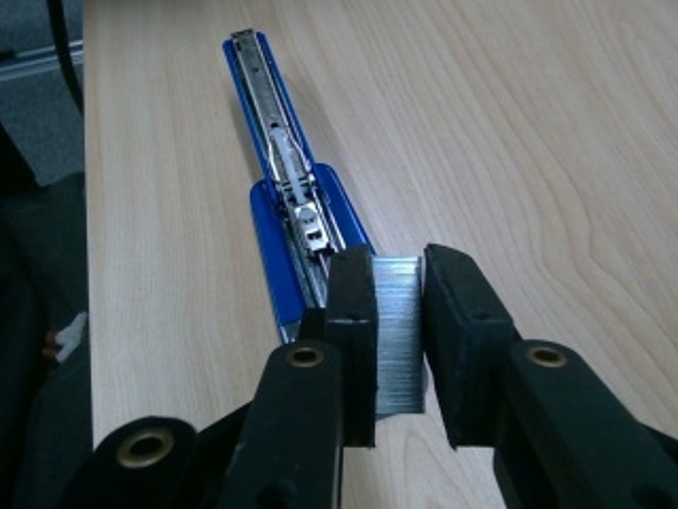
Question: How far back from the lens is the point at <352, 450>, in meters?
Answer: Approximately 0.194 meters.

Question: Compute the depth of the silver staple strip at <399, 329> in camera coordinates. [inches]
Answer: Approximately 3.8 inches.

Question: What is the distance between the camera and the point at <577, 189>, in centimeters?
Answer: Approximately 24.6 centimeters.

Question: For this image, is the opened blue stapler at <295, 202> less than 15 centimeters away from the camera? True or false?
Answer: False.

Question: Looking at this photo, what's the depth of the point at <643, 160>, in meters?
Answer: Approximately 0.252 meters.

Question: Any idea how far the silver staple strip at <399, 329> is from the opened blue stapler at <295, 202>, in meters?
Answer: Approximately 0.134 meters.

